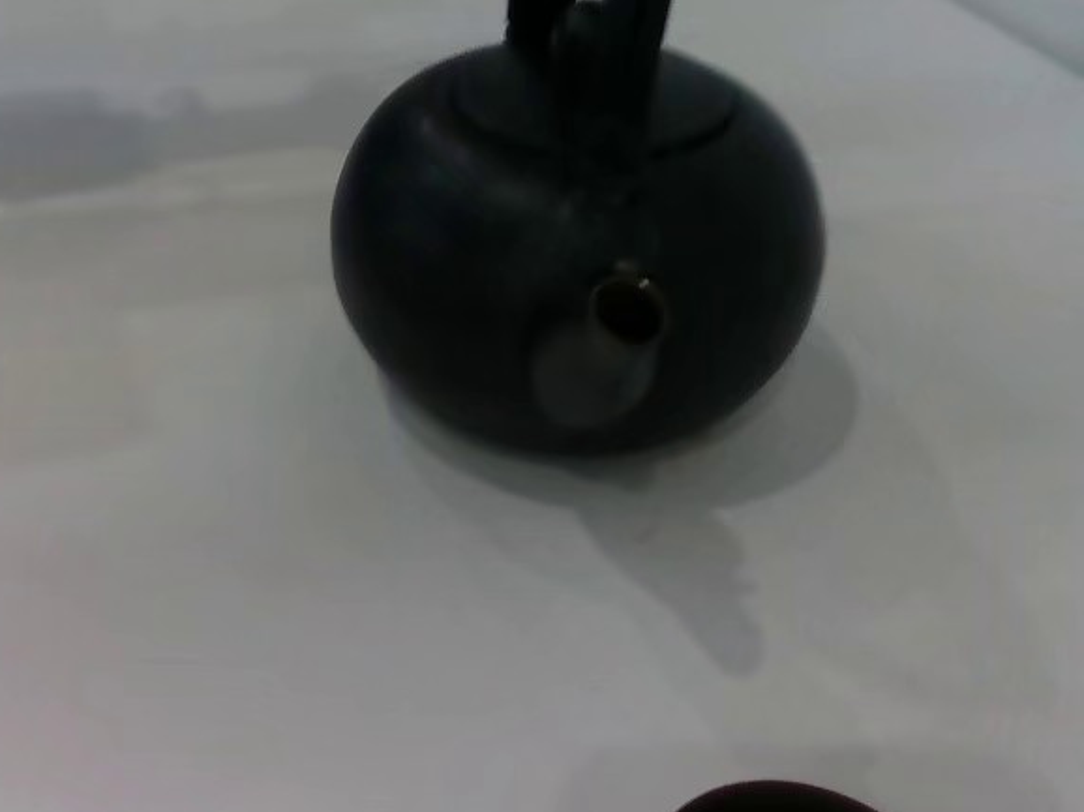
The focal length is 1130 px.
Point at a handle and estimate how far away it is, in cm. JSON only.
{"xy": [640, 10], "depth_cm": 23.4}
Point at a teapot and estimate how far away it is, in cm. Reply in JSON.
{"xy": [578, 263], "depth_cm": 24.5}
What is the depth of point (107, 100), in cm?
46.1
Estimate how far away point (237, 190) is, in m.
0.405
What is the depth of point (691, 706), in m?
0.235
